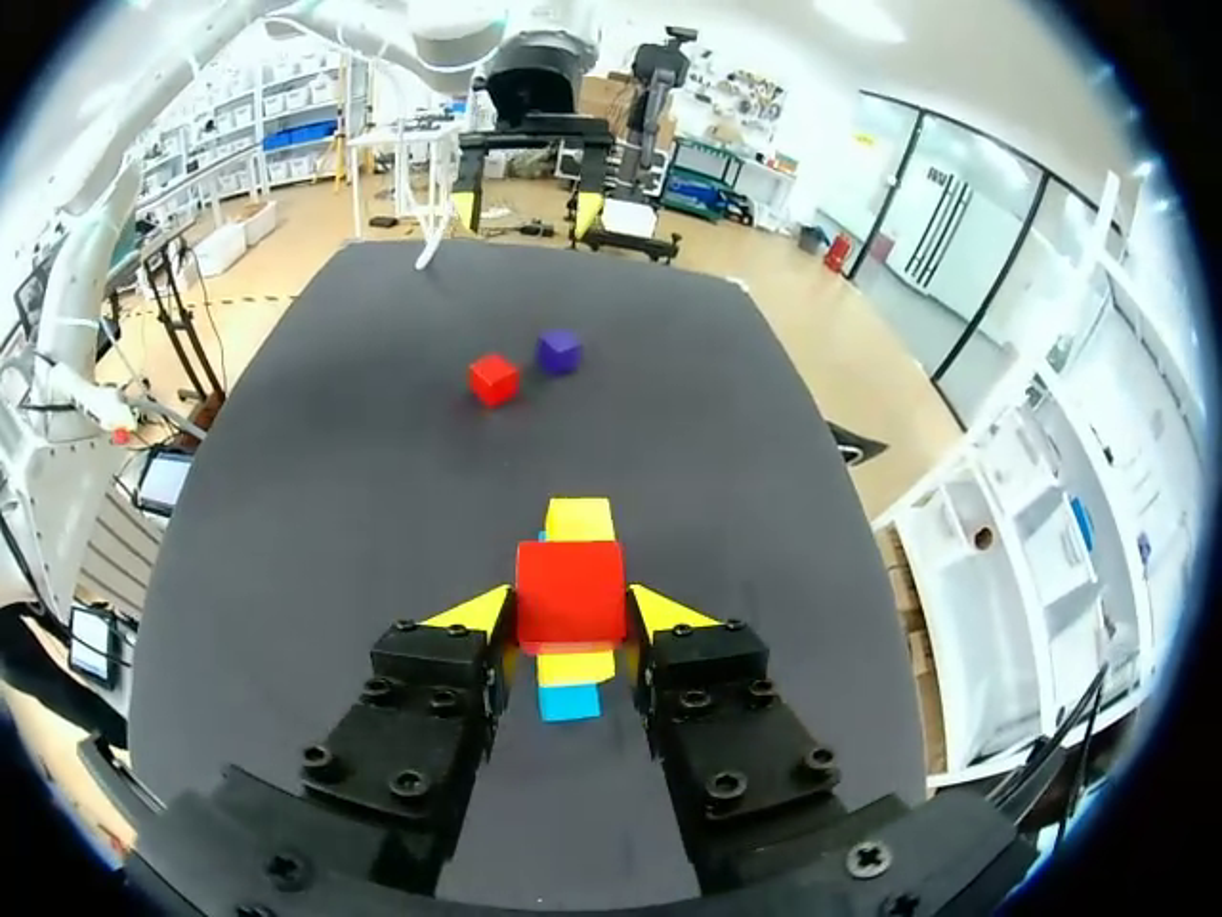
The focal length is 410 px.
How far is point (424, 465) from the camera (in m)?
0.298
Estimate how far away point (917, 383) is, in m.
2.209
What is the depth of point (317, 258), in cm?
197.5
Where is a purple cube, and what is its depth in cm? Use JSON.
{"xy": [558, 352], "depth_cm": 37.3}
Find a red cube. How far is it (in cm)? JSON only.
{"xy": [493, 377], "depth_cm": 33.5}
